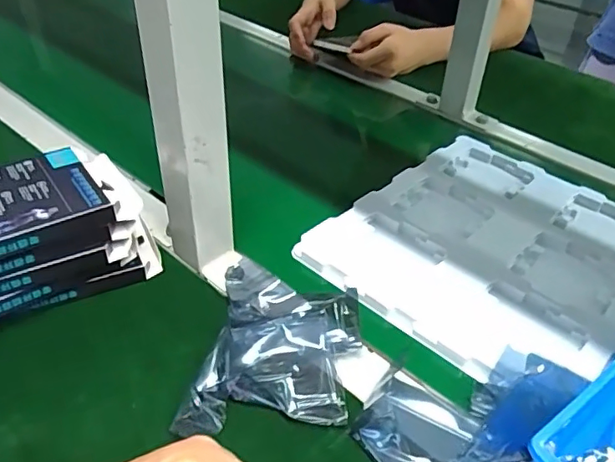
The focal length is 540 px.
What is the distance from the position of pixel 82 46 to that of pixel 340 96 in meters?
0.60

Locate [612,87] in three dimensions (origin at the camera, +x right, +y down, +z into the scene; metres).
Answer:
(0.511, -0.241, 0.868)

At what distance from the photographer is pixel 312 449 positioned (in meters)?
0.36

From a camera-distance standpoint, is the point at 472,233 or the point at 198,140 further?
the point at 472,233

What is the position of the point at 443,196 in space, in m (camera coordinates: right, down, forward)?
(0.152, -0.039, 0.589)

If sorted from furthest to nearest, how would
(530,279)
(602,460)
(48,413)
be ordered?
(530,279)
(48,413)
(602,460)

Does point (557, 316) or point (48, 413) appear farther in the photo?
point (557, 316)

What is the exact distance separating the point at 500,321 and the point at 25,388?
14.62 inches

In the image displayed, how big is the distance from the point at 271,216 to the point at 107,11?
29.26 inches

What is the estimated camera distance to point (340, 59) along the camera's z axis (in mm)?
866

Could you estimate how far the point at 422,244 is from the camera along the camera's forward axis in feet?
1.71

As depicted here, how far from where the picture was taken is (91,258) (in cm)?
42.8

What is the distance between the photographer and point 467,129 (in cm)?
72.2

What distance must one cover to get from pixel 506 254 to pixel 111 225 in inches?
14.07

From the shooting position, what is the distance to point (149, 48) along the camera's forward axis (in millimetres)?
707

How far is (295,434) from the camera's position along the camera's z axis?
36.4 centimetres

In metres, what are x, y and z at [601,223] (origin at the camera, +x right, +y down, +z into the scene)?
(0.323, -0.008, 0.569)

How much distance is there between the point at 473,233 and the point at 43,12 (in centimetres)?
110.8

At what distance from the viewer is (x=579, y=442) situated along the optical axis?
0.35m

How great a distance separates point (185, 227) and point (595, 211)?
446 millimetres

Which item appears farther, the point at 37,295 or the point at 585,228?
the point at 585,228

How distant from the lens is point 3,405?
14.93 inches

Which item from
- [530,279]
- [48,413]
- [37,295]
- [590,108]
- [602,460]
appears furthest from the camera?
[590,108]
